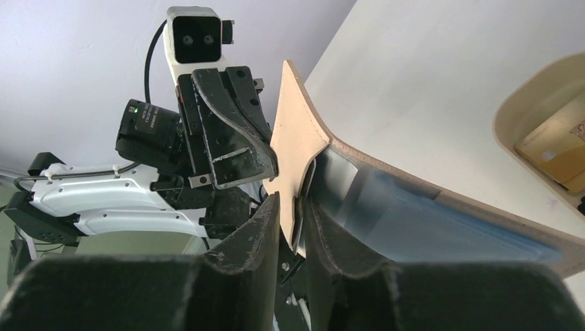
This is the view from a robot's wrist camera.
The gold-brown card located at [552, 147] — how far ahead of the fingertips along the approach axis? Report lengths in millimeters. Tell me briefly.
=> About 95 mm.
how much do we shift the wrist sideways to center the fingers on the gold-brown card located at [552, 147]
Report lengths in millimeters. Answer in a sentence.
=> It comes to 231 mm to the right.
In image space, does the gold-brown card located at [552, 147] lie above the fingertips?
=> Yes.
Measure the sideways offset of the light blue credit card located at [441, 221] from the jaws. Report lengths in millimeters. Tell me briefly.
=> Roughly 61 mm to the right.
